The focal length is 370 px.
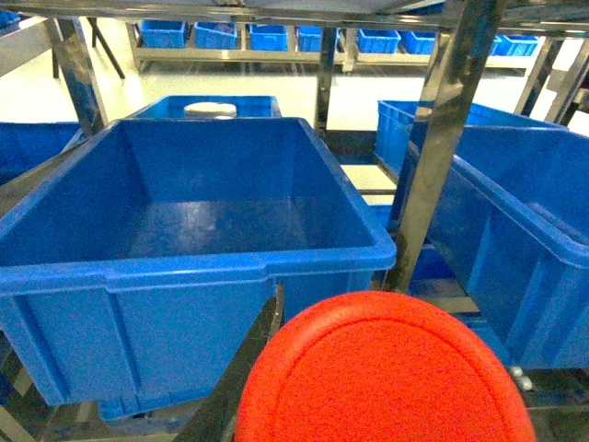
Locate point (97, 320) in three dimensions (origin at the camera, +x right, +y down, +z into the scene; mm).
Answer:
(-168, 76, 301)

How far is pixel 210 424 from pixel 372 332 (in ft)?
0.11

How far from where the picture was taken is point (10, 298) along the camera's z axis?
0.27 meters

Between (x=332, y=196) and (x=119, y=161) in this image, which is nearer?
(x=332, y=196)

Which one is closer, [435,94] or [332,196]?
[435,94]

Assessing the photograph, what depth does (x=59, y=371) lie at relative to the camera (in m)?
0.33

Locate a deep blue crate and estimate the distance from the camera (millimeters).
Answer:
[198,215], 713 millimeters

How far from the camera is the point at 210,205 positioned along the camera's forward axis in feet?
2.44

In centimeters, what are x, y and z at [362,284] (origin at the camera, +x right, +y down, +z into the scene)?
(5.2, 5.1, 33.3)

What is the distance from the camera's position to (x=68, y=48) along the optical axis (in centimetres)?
90.5

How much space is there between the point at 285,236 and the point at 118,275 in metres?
0.41

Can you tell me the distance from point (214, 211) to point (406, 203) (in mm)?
417

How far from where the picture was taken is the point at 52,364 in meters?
0.32

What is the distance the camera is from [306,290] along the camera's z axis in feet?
1.05

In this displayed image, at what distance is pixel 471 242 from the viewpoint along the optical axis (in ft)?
1.67

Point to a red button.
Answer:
[386, 372]

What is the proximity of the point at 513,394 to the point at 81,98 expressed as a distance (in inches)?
46.47

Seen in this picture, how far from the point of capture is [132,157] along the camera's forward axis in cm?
69.5

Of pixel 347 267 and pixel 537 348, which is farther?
pixel 537 348
